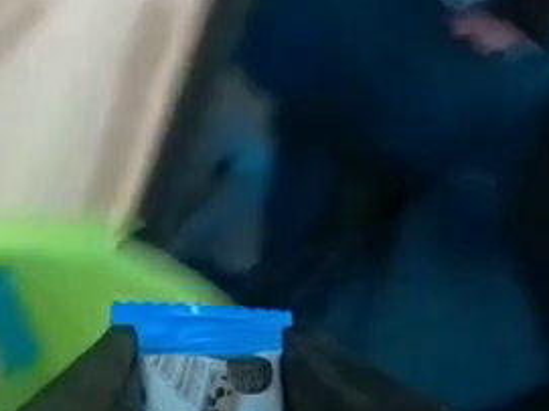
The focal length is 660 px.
Which is nearer in depth, the spot at x=49, y=199 or the spot at x=288, y=353?
=> the spot at x=288, y=353
Which is nearer in depth, the spot at x=27, y=86 or the spot at x=154, y=63?
=> the spot at x=27, y=86
Report the point-to-point distance between the spot at x=179, y=5 and the spot at x=27, y=86. Round it.
=> approximately 3 in
How far from the camera would you say the spot at x=100, y=215 is? Round it.
=> approximately 10 in
